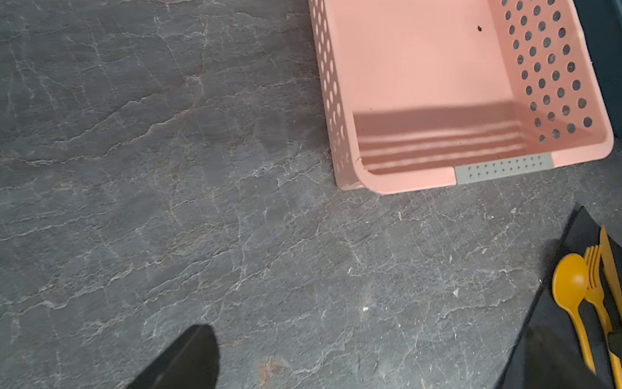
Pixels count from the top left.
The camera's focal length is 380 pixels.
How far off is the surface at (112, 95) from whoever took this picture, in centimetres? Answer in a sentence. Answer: The surface at (112, 95) lies at roughly 28.1 cm from the camera.
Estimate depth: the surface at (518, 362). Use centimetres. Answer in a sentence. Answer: The surface at (518, 362) is at a depth of 30.1 cm.
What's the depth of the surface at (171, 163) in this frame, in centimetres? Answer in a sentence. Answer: From the viewpoint of this photo, the surface at (171, 163) is 28.1 cm away.
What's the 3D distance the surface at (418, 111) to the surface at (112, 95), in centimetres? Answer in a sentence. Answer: The segment joining the surface at (418, 111) and the surface at (112, 95) has a length of 23.5 cm.
